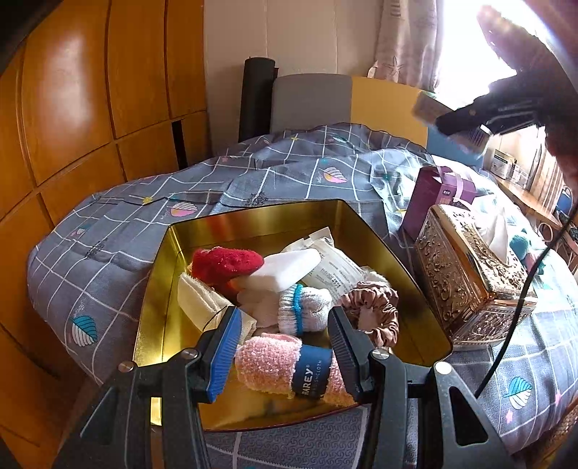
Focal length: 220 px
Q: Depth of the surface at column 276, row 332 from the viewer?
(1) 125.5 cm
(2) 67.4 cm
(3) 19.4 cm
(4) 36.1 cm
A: (3)
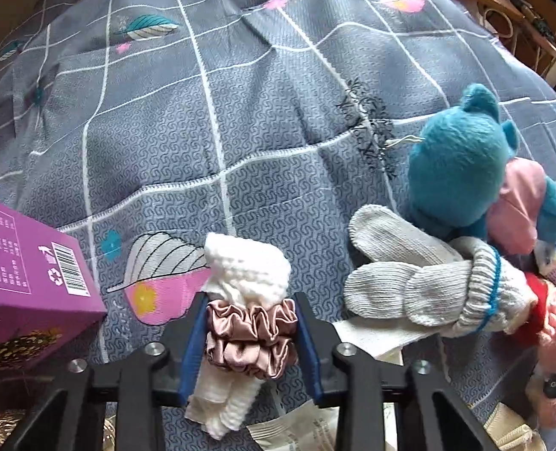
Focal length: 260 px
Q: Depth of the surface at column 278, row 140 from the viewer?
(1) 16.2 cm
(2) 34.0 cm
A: (1)
